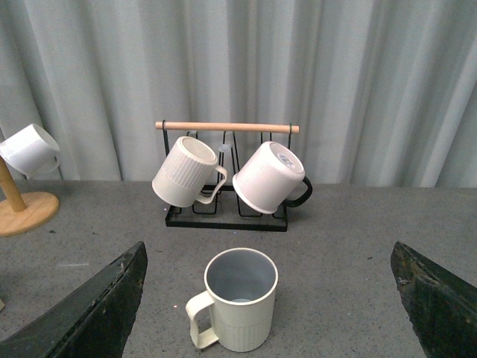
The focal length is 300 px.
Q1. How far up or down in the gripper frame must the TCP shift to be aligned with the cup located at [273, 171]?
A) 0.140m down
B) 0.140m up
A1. A) 0.140m down

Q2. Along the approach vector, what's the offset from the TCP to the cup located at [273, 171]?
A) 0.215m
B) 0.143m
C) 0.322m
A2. C) 0.322m

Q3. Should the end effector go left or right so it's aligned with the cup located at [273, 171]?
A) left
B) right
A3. B) right

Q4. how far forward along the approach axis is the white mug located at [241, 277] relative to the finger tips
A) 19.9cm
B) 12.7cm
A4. A) 19.9cm

